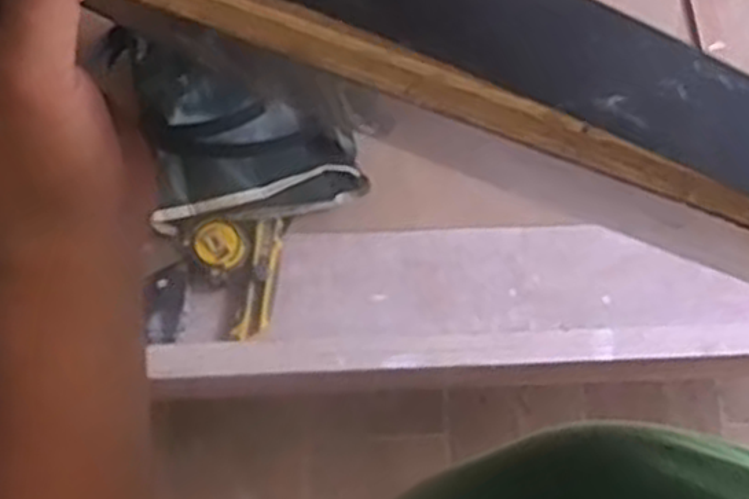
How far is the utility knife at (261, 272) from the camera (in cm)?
110.8
